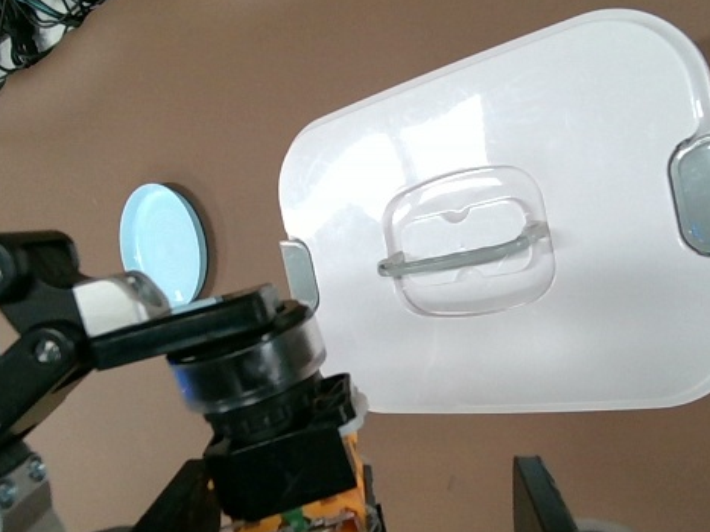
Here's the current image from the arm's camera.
As far as I can tell, the orange switch at [285, 481] is 127 millimetres from the camera.
Taking depth into account, the orange switch at [285, 481] and the spot at [458, 32] are 497 millimetres apart.
The depth of the spot at [458, 32] is 535 millimetres.
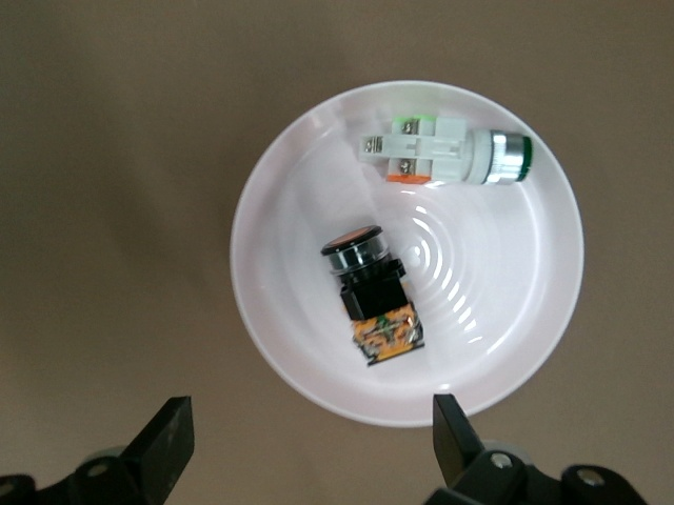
As far as I can tell, the plate at [515, 284] is 223 millimetres from the camera.
Taking depth into account, the spot at [492, 356] and the switch at [442, 153] are 117 millimetres apart.
The depth of the spot at [126, 170] is 237 millimetres.
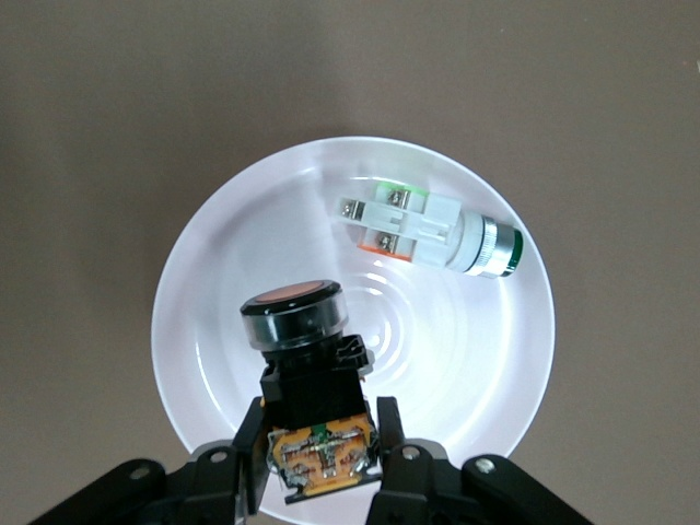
As far as I can tell, the spot at [348, 328] is 204 millimetres from the camera.
Taking depth into account, the spot at [348, 328] and the switch at [301, 362] are 74 millimetres apart.
The depth of the spot at [465, 316] is 206 millimetres.
